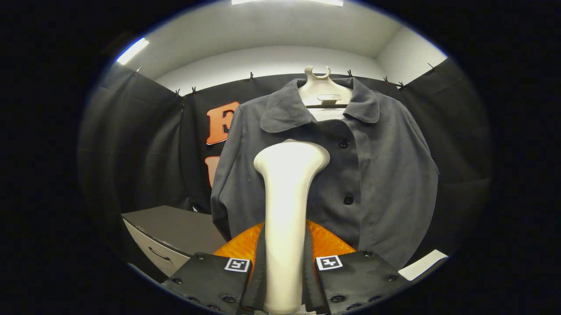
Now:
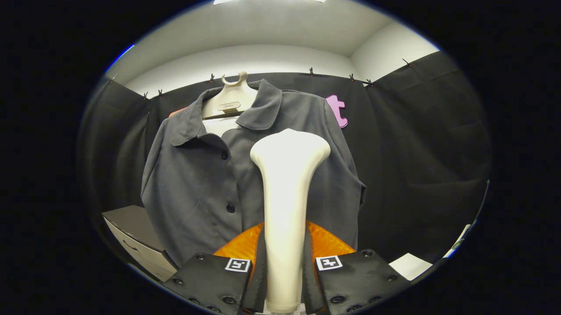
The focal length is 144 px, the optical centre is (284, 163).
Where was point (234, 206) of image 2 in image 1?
[353, 197]
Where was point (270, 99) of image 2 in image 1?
[368, 96]
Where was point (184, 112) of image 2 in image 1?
[271, 99]
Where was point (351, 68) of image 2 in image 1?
[379, 70]
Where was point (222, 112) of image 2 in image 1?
[320, 102]
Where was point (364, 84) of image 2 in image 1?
[398, 86]
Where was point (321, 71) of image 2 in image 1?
[357, 73]
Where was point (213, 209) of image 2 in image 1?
[328, 204]
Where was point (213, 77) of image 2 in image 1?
[252, 75]
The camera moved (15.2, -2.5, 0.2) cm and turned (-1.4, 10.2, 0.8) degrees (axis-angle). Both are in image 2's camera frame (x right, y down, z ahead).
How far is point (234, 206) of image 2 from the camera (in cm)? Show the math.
In image 1: (353, 197)
Lens distortion: too large to triangulate
Estimated depth ≈ 21.0 cm
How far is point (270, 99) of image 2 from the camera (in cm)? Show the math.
In image 1: (368, 96)
Lens distortion: too large to triangulate
Estimated depth ≈ 24.8 cm
